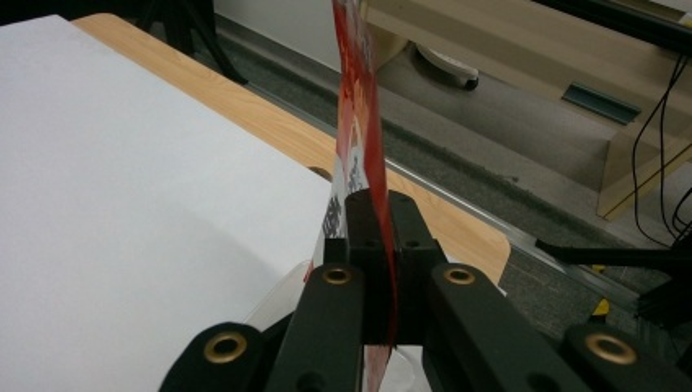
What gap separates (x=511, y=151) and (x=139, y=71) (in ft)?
4.622

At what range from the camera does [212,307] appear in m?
0.315

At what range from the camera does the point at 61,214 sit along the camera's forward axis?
35.3 centimetres

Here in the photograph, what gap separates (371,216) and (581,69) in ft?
4.304

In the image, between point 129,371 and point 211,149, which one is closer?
point 129,371

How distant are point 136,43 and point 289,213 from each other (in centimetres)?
45.5

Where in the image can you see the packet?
(356, 105)

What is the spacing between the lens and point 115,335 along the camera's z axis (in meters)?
0.289

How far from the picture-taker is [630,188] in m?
1.199

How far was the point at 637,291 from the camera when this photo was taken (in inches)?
43.71

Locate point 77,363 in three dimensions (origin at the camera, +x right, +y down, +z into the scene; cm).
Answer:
(-20.8, 13.0, 27.3)

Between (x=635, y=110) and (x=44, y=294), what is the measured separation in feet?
4.730

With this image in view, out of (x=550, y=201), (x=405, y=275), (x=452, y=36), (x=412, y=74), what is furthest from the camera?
(x=412, y=74)

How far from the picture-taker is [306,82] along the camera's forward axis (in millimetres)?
1650

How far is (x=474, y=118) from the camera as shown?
162.0 cm

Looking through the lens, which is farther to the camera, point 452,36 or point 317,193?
point 452,36

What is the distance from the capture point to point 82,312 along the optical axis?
0.974 ft

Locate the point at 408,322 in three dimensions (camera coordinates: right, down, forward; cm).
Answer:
(1.4, 2.9, 7.9)
